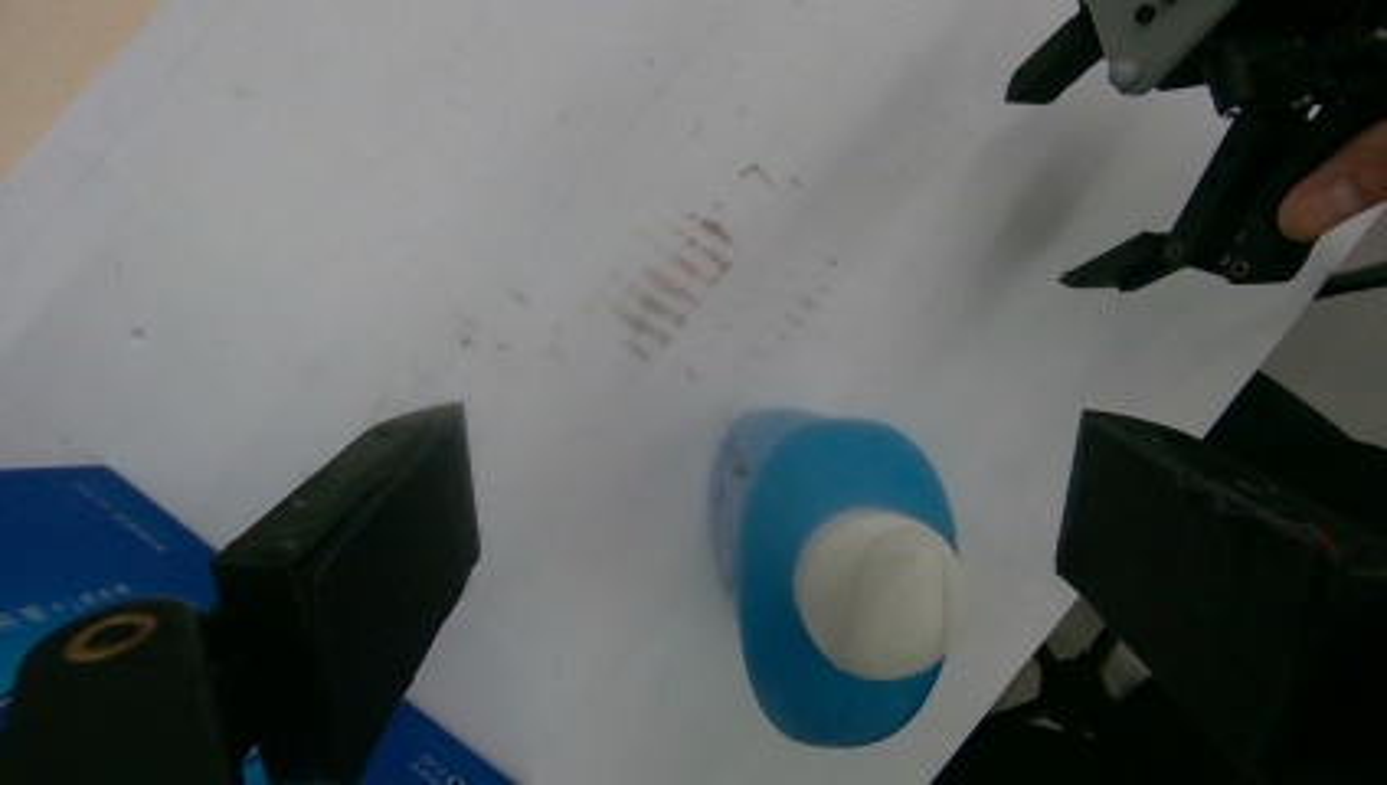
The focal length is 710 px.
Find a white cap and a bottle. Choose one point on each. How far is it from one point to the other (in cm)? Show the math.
White cap: pixel (878, 577), depth ≈ 13.0 cm
Bottle: pixel (835, 541), depth ≈ 13.9 cm
Difference across the image ≈ 0.8 cm
Depth difference = 13.9 − 13.0 = 0.9 cm
Distance = √(difference across the image² + depth difference²) = √(0.8² + 0.9²) = 1.2 cm
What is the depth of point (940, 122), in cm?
33.2
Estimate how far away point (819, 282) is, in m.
0.329
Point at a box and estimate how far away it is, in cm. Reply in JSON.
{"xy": [99, 551], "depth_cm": 26.8}
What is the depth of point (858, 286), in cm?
32.9
